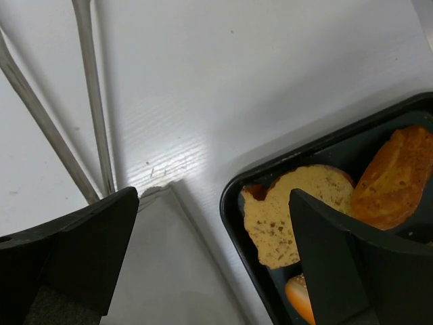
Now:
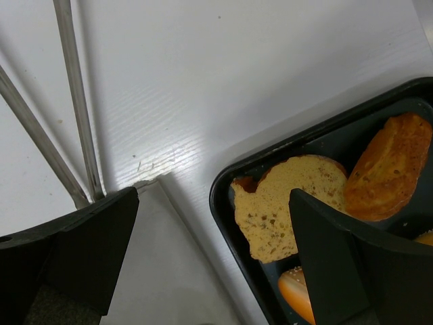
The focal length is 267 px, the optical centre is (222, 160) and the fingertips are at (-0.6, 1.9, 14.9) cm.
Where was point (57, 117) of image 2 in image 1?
[74, 125]
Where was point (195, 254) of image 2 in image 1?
[205, 259]
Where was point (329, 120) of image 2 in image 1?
[336, 131]
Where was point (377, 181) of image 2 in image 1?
[383, 191]
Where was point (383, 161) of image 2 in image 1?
[389, 172]
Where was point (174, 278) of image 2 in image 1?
[183, 282]
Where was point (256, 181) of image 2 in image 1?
[265, 189]
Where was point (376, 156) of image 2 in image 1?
[382, 167]
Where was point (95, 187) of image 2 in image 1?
[110, 192]
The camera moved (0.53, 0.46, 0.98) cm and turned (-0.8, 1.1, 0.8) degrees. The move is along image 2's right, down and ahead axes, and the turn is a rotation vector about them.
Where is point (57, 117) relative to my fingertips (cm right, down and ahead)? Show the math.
Same point in image 1: (74, 125)
Lens distortion: small, but the parallax is too slight for a reliable depth
Depth by eye ≈ 27.1 cm
Right of the camera ≈ -17.0 cm
Down from the camera ≈ -4.4 cm
From the fingertips = (right, down, depth) - fingertips = (-17.0, -4.4, 27.1) - (-0.6, 1.9, 14.9) = (-16.4, -6.3, 12.2) cm
Between the fingers? no
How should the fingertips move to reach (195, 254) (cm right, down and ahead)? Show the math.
Same point in image 1: (205, 259)
Lens distortion: small
Without the rotation = (205, 259) rotated by (0.8, -1.1, -0.8) degrees = (201, 255)
Parallax in x = 201 - 195 = 6 px, too small to triangulate
Depth by eye ≈ 26.0 cm
Right of the camera = (x - centre x) × depth / focal length = (195 - 222) × 26.0 / 267 = -2.6 cm
Down from the camera = (y - centre y) × depth / focal length = (254 - 160) × 26.0 / 267 = 9.2 cm
From the fingertips = (right, down, depth) - fingertips = (-2.6, 9.2, 26.0) - (-0.6, 1.9, 14.9) = (-2.0, 7.3, 11.1) cm
Between the fingers? no
